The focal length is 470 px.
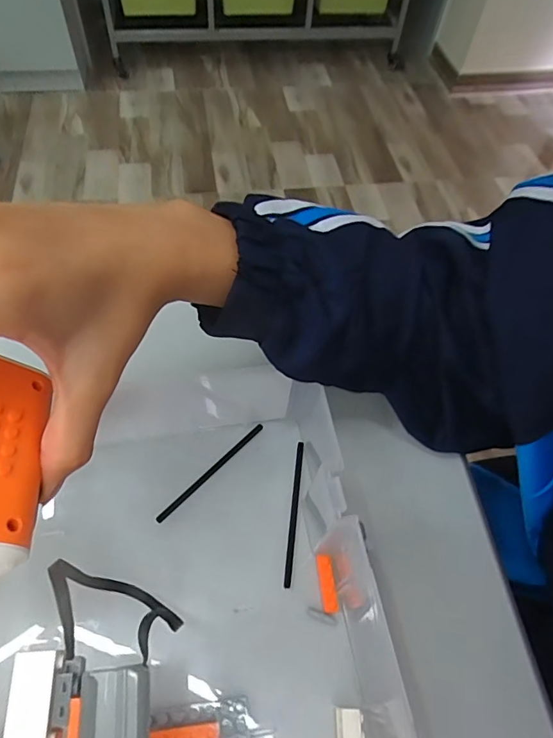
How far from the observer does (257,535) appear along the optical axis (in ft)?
0.997

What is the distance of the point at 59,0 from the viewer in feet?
4.512

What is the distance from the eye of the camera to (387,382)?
29.9cm

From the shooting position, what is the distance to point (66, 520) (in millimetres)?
290

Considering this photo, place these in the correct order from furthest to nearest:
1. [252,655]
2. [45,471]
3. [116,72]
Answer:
1. [116,72]
2. [252,655]
3. [45,471]

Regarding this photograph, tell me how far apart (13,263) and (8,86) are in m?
1.976

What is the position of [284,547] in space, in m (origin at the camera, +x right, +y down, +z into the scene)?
(0.005, 0.115, 0.302)

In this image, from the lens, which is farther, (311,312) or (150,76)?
(150,76)

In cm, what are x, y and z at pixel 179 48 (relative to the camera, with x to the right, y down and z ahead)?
(-38.3, -126.6, 186.2)

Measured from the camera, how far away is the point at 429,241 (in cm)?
33.5

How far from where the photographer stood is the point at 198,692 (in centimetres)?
25.0

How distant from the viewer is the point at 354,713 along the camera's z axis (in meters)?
0.239

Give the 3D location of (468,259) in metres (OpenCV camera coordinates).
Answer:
(0.128, -0.072, 0.317)

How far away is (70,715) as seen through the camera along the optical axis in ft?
0.538

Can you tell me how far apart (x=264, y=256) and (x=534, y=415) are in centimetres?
20.2

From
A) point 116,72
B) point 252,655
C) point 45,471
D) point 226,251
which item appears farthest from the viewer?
point 116,72

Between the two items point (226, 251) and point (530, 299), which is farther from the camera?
point (530, 299)

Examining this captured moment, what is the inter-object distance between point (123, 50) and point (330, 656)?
85.77 inches

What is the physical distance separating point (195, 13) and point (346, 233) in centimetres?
191.1

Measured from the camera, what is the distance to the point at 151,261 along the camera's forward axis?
0.202 m

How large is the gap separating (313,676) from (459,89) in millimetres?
2126

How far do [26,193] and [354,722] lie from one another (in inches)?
60.85

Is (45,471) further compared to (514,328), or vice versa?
(514,328)
